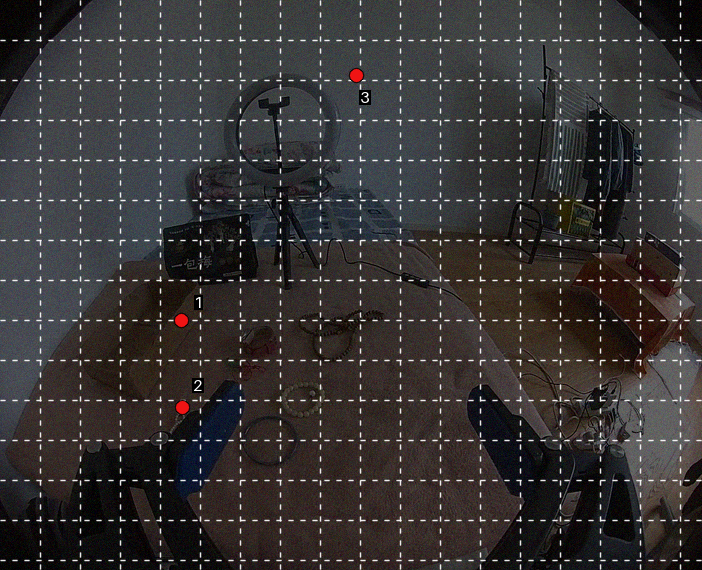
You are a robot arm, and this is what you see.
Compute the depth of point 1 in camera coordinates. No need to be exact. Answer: That's 41 centimetres.
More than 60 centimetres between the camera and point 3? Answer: yep
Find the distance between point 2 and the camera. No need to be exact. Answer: It's roughly 31 centimetres from the lens.
